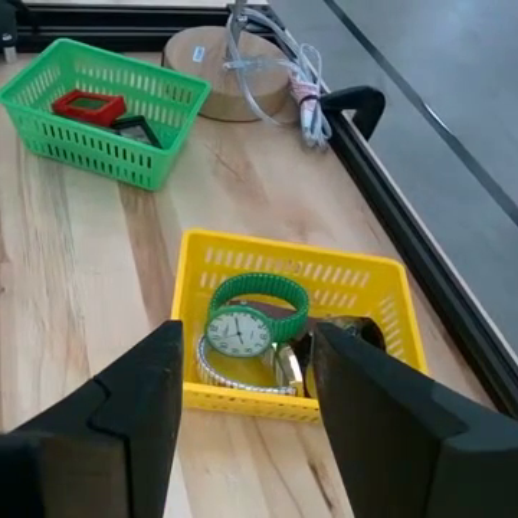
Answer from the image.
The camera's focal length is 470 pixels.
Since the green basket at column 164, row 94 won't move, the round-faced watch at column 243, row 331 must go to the left in the image to meet it.
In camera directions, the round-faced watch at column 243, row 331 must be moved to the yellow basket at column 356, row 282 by 8.4 cm to the right, 2.8 cm up and 4.6 cm forward.
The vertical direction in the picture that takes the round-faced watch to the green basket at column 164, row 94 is up.
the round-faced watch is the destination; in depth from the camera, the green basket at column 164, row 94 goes closer
